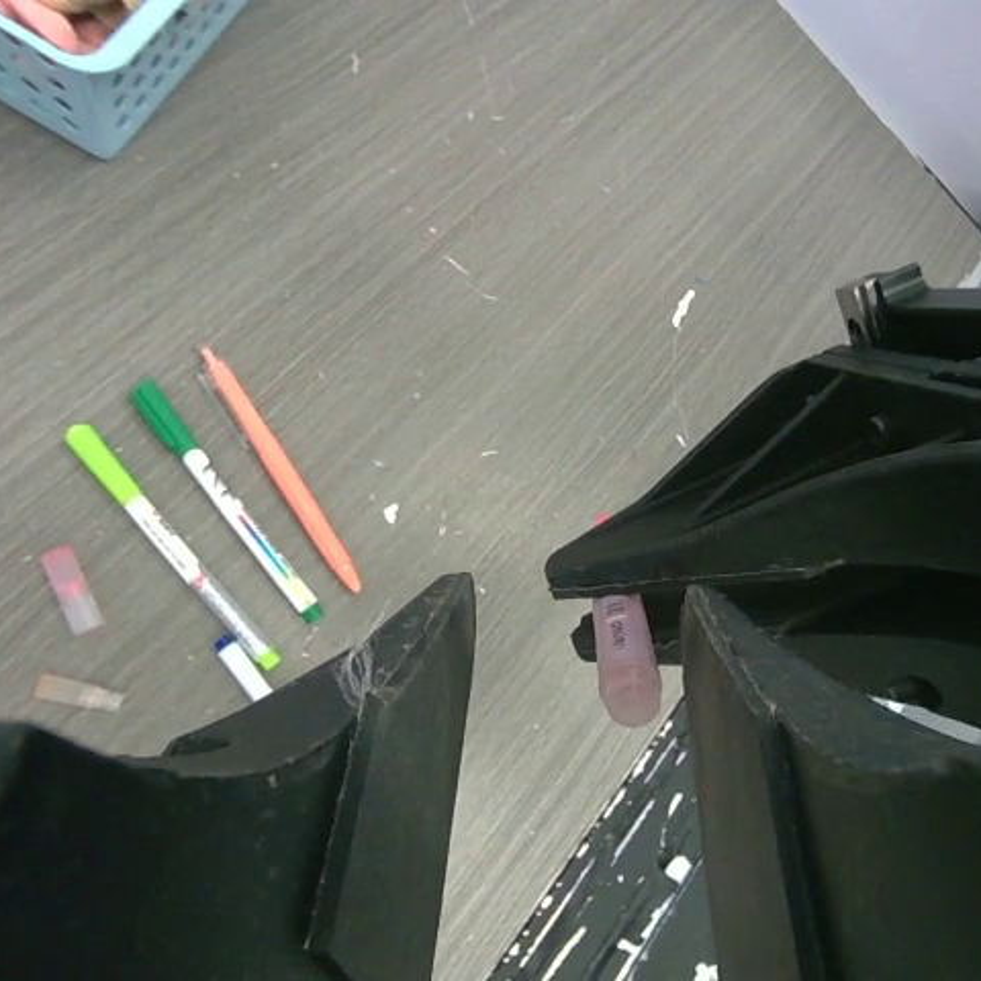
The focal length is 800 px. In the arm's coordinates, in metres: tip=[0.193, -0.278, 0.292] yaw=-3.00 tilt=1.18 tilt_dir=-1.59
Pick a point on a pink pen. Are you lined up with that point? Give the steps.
Pink pen: at (624, 642)
Where the gripper would land, going straight down: (365, 664)
Gap right in the image: about 0.012 m
Gap up in the image: about -0.010 m (as if seen from straight overhead; perspective puts the point's pixel above the landing spot)
Image right, in the arm's axes = (cos(yaw), sin(yaw)) = (cos(-3.00), sin(-3.00)) = (-0.990, -0.141)
Image up, in the arm's axes = (-sin(yaw), cos(yaw)) = (0.141, -0.990)
Move = gap right * image right + gap up * image up = 0.012 * (-0.990, -0.141) + (-0.010) * (0.141, -0.990) = (-0.013, 0.008) m
Target = tip + move = (0.193, -0.278) + (-0.013, 0.008) = (0.180, -0.270) m
Length of the move = sqrt((-0.013)^2 + 0.008^2) = 0.015 m
Lined up (within 0.02 m)? 0.015 < 0.02, so yes
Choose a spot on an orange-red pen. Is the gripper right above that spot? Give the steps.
Orange-red pen: at (223, 379)
Where the gripper would land, going straight down: (365, 664)
Gap right in the image: about -0.081 m
Gap up in the image: about 0.136 m
Image right, in the arm's axes = (cos(yaw), sin(yaw)) = (cos(-3.00), sin(-3.00)) = (-0.990, -0.141)
Image up, in the arm's axes = (-sin(yaw), cos(yaw)) = (0.141, -0.990)
Move = gap right * image right + gap up * image up = -0.081 * (-0.990, -0.141) + 0.136 * (0.141, -0.990) = (0.099, -0.123) m
Target = tip + move = (0.193, -0.278) + (0.099, -0.123) = (0.292, -0.401) m
Length of the move = sqrt(0.099^2 + (-0.123)^2) = 0.158 m
Lined up (within 0.02 m)? 0.158 >= 0.02, so no
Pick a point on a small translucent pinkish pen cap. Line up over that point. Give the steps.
Small translucent pinkish pen cap: at (60, 563)
Where the gripper would land, going straight down: (365, 664)
Gap right in the image: about -0.137 m
Gap up in the image: about 0.039 m
Image right, in the arm's axes = (cos(yaw), sin(yaw)) = (cos(-3.00), sin(-3.00)) = (-0.990, -0.141)
Image up, in the arm's axes = (-sin(yaw), cos(yaw)) = (0.141, -0.990)
Move = gap right * image right + gap up * image up = -0.137 * (-0.990, -0.141) + 0.039 * (0.141, -0.990) = (0.141, -0.019) m
Target = tip + move = (0.193, -0.278) + (0.141, -0.019) = (0.334, -0.297) m
Length of the move = sqrt(0.141^2 + (-0.019)^2) = 0.142 m
Lined up already (within 0.02 m)? 0.142 >= 0.02, so no
